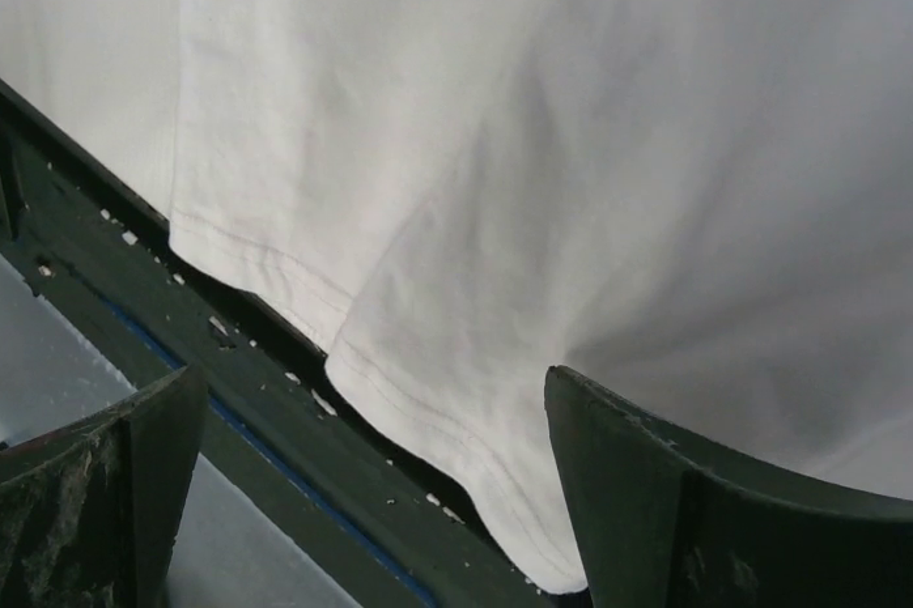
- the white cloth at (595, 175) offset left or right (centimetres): right: 5
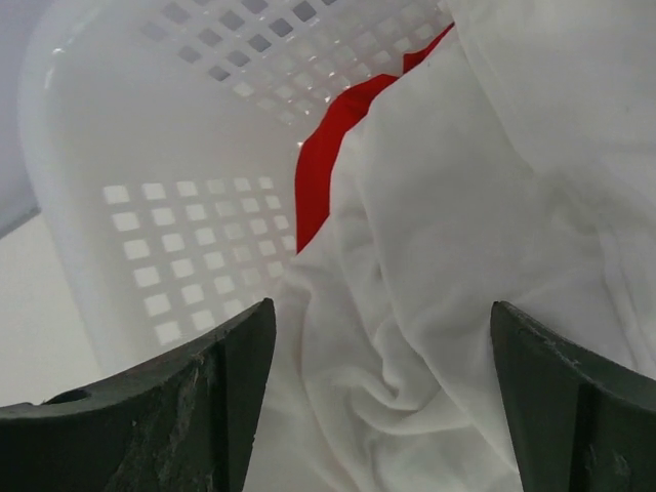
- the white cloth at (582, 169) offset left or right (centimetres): right: 6
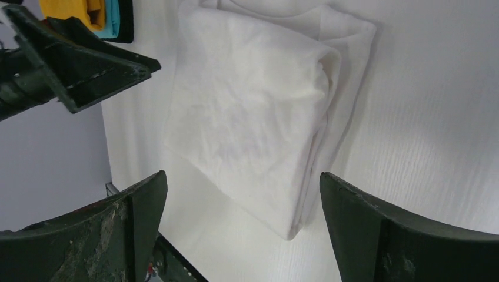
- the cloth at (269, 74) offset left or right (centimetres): right: 2
